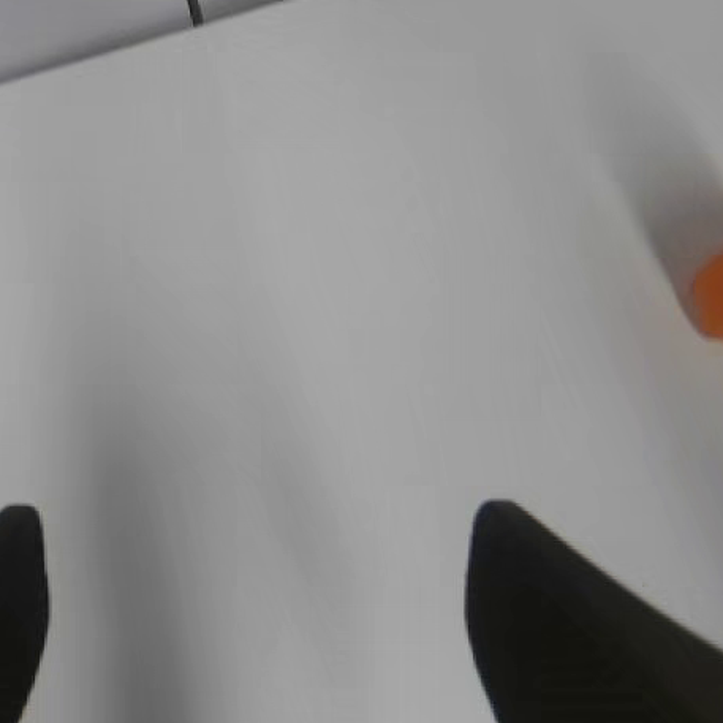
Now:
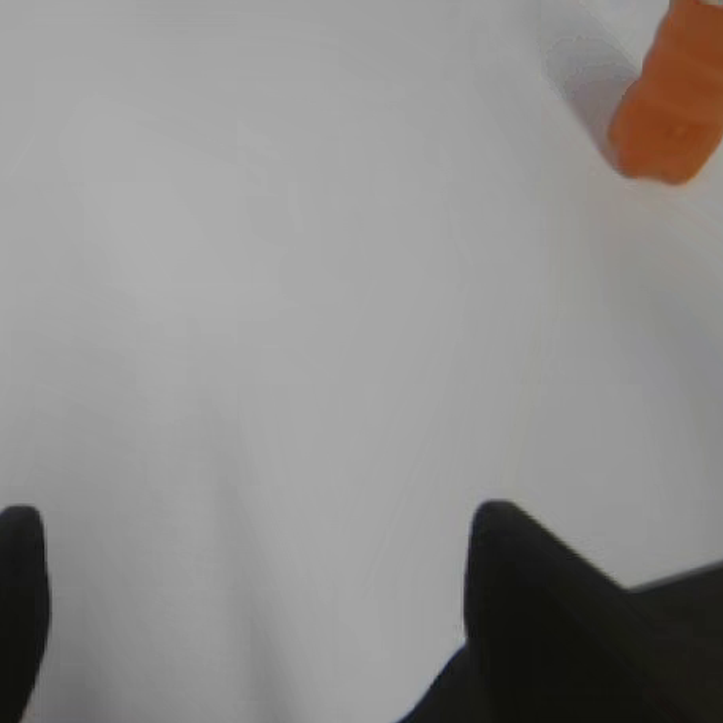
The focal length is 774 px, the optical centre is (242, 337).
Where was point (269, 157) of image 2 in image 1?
[307, 345]
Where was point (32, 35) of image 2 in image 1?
[59, 170]
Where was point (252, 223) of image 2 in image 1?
[290, 436]
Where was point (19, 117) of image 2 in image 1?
[56, 290]
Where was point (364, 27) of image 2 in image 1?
[411, 148]
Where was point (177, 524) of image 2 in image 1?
out of view
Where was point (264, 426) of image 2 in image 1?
[304, 686]
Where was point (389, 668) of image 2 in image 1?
out of view
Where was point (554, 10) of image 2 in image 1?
[634, 112]
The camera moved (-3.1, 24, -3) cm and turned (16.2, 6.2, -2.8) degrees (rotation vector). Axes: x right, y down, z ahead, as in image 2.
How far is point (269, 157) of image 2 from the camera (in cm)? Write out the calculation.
Match in image 1: (307, 345)
Lens distortion: small
Corrected for the turn = (307, 345) rotated by (-16.2, -6.2, 2.8) degrees = (218, 572)
Disparity in y = 572 - 157 = 415 px
Pixels from centre = 572 - 337 = 235 px
Depth = (focal length * move down - pixels from centre * move ahead) / disparity = (774 * 24 - 235 * (-3)) / 415 = (18576 - (-705)) / 415 = 19281 / 415 = 46.5 cm
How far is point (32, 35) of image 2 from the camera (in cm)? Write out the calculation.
Match in image 1: (59, 170)
Lens distortion: small
Corrected for the turn = (59, 170) rotated by (-16.2, -6.2, 2.8) degrees = (-24, 379)
Disparity in y = 379 - 35 = 344 px
Pixels from centre = 379 - 337 = 42 px
Depth = (focal length * move down - pixels from centre * move ahead) / disparity = (774 * 24 - 42 * (-3)) / 344 = (18576 - (-126)) / 344 = 18702 / 344 = 54.4 cm
